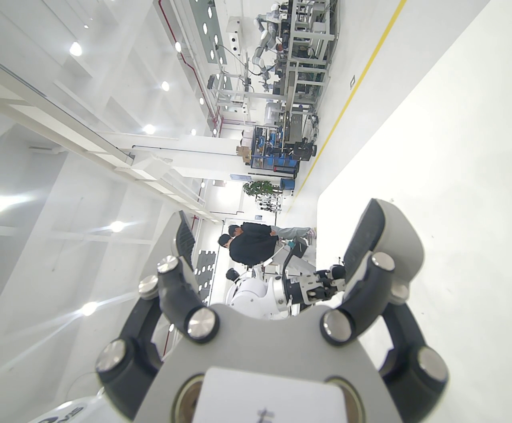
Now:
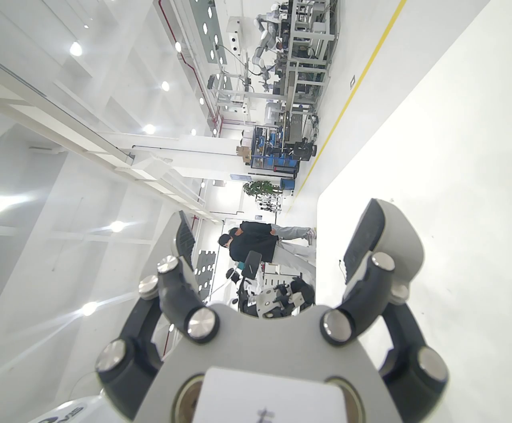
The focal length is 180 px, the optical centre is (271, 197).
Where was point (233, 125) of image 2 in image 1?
[233, 125]
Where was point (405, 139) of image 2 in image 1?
[404, 139]
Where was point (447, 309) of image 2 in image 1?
[447, 309]
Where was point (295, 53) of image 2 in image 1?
[295, 53]
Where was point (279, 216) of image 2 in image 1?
[279, 216]
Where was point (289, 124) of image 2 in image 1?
[289, 124]
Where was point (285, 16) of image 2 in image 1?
[284, 16]
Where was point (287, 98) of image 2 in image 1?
[286, 98]
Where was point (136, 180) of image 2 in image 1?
[136, 180]
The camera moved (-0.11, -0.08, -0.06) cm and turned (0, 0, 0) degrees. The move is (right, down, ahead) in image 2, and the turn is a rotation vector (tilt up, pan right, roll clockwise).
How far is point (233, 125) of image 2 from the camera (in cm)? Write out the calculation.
Same point in image 1: (233, 125)
Lens distortion: small
Without the rotation = (233, 125) rotated by (0, 0, 0) degrees = (233, 125)
Disparity in x = 233 − 233 = 0 px, too small to triangulate
Depth by eye ≈ 618.9 cm
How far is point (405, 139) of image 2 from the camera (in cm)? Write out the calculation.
Same point in image 1: (404, 139)
Lens distortion: small
Without the rotation = (404, 139) rotated by (0, 0, 0) degrees = (404, 139)
Disparity in x = 404 − 405 = -1 px, too small to triangulate
Depth by eye ≈ 31.9 cm
